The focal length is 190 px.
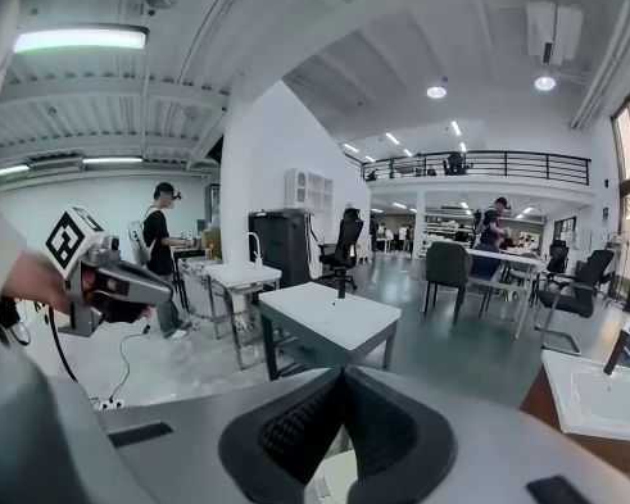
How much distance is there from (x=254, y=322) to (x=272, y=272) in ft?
2.24

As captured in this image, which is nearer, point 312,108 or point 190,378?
point 190,378

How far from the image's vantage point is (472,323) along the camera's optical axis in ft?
4.75

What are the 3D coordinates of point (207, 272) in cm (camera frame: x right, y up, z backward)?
(-99.2, -16.9, -171.3)

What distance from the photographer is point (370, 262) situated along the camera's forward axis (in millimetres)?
4780

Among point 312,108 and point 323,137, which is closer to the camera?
point 323,137

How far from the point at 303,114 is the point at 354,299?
378.0cm

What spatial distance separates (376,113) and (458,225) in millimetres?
4447

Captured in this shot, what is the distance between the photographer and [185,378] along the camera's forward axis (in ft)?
4.24

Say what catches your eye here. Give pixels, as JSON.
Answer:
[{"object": "bin", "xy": [323, 482]}]

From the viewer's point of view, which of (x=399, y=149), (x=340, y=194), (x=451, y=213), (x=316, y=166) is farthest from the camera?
(x=399, y=149)

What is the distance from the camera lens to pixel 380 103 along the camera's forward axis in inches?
202.26

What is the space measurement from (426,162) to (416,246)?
286.2cm

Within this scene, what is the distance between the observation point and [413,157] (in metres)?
5.75

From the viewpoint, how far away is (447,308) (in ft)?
6.09

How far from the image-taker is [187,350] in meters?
1.68

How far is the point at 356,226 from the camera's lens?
2.55 meters

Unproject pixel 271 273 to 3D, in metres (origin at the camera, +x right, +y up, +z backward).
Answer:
(-0.360, -0.175, -1.597)
